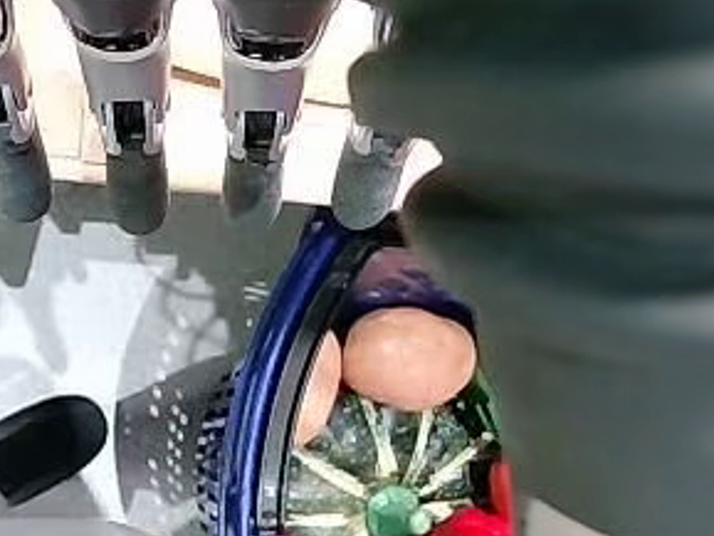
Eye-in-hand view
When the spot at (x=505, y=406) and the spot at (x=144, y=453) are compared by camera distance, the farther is the spot at (x=144, y=453).
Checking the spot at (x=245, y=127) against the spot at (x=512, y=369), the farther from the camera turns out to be the spot at (x=245, y=127).
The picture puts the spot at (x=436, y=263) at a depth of 2.6in.
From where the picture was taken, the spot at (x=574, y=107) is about 2.0in away.
